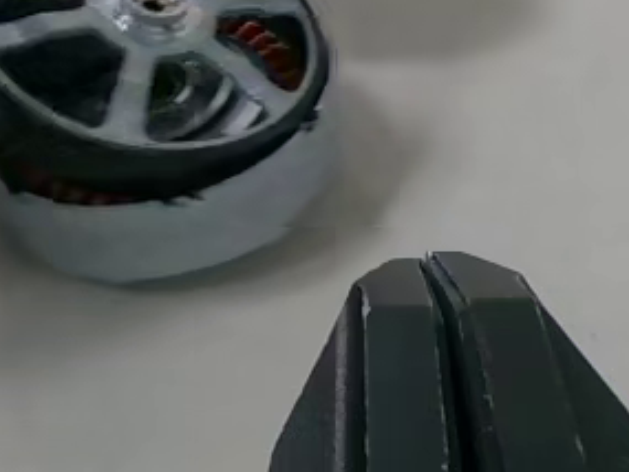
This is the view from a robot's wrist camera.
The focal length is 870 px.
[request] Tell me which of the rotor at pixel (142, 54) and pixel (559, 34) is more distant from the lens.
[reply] pixel (559, 34)
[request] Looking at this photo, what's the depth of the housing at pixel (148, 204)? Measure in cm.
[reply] 18.0 cm
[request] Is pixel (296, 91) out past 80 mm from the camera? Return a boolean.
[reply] true
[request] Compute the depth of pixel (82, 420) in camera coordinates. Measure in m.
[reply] 0.178 m
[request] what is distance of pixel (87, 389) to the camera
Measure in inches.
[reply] 7.2 in
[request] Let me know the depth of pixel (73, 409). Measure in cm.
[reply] 18.0 cm
